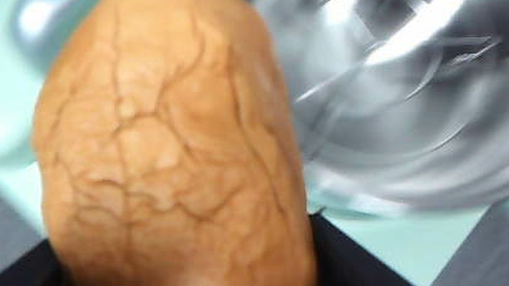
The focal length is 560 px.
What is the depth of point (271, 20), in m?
0.24
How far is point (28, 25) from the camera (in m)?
0.23
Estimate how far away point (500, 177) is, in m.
0.20
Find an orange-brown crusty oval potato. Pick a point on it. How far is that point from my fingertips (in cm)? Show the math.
Where the fingertips would meet: pixel (198, 234), depth ≈ 12.3 cm
Orange-brown crusty oval potato: pixel (174, 198), depth ≈ 9.2 cm
Forward = object depth − fingertip depth = 9.2 − 12.3 = -3.1 cm
Right of the fingertips ≈ -0.4 cm
Down from the fingertips ≈ -1.3 cm
Total distance = √(forward² + right² + down²) = √((-3.1)² + (-0.4)² + (-1.3)²) = 3.4 cm
